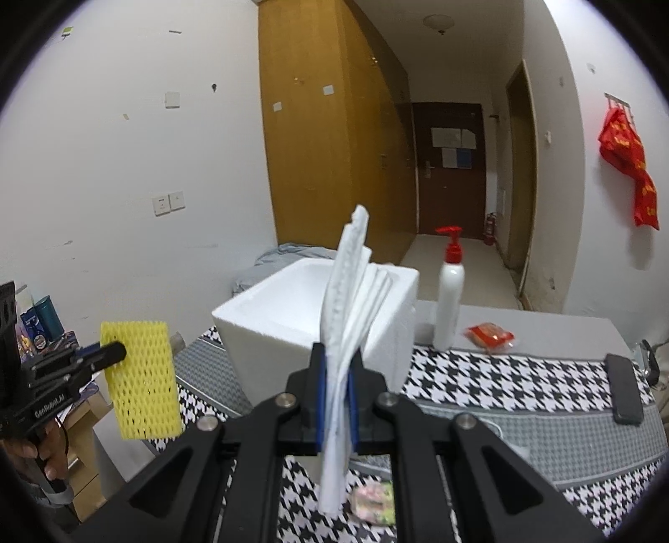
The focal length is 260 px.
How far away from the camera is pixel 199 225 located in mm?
1151

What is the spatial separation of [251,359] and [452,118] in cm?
394.3

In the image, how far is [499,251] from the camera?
9.244 ft

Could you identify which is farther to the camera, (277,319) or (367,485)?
(277,319)

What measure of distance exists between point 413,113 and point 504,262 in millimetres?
2440

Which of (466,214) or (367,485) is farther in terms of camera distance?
(466,214)

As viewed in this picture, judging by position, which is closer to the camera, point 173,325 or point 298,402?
point 298,402

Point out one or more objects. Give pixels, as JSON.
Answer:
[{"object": "box", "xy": [310, 330]}]

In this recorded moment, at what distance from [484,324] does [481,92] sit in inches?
152.10

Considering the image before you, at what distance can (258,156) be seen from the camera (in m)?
1.444

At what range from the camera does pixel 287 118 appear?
4.358 ft

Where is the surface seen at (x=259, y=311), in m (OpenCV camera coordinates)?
(-0.090, 0.032, 0.292)

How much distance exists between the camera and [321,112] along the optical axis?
4.046 ft

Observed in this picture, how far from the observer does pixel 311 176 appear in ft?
4.751

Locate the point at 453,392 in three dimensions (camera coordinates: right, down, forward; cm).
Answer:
(16.6, 15.1, 30.9)

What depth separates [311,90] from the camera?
1189mm

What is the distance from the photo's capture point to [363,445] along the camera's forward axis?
0.214 ft

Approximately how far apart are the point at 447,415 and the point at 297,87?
5.536ft
